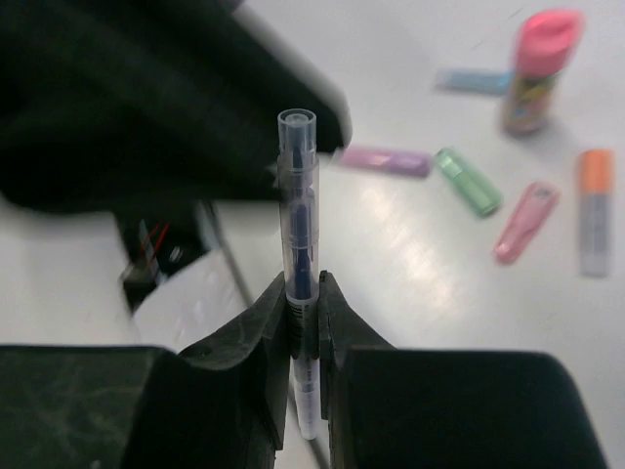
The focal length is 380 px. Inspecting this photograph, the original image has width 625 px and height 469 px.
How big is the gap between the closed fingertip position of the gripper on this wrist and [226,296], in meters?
0.31

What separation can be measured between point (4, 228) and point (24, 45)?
0.67 metres

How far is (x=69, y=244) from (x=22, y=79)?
530mm

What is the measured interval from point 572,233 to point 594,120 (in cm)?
12.1

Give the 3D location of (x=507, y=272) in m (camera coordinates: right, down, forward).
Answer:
(0.177, 0.038, 0.362)

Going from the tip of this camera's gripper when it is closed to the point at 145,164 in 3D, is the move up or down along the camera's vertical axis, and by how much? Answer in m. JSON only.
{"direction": "up", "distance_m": 0.036}

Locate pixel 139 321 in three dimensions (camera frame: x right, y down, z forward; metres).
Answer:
(-0.222, 0.110, 0.464)

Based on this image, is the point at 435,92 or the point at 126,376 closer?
the point at 126,376

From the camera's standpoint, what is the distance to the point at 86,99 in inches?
3.52

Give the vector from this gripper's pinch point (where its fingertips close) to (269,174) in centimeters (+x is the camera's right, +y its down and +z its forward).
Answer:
(-0.5, -3.1, -6.8)

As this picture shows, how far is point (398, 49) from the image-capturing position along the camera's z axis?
47.3cm

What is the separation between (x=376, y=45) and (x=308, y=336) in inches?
18.08

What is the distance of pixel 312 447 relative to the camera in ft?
1.20

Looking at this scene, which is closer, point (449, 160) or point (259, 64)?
point (259, 64)

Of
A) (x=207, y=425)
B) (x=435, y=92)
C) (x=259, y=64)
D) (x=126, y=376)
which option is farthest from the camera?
(x=435, y=92)

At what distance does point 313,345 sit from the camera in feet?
0.41

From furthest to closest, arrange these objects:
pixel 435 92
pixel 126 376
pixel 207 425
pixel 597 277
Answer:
pixel 435 92, pixel 597 277, pixel 207 425, pixel 126 376

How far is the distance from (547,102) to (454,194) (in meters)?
0.12

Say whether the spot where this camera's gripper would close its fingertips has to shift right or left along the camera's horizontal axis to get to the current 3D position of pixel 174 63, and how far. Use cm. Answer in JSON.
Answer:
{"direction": "left", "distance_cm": 2.4}

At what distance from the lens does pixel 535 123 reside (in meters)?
0.37

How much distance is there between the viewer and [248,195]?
0.282 ft

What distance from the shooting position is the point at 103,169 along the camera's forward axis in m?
0.10

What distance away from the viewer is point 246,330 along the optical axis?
0.288 feet

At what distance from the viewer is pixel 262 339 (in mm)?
84

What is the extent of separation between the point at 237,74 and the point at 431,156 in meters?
0.37

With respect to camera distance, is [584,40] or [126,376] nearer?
[126,376]

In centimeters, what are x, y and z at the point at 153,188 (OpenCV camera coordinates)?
(-4.4, -1.1, 10.0)
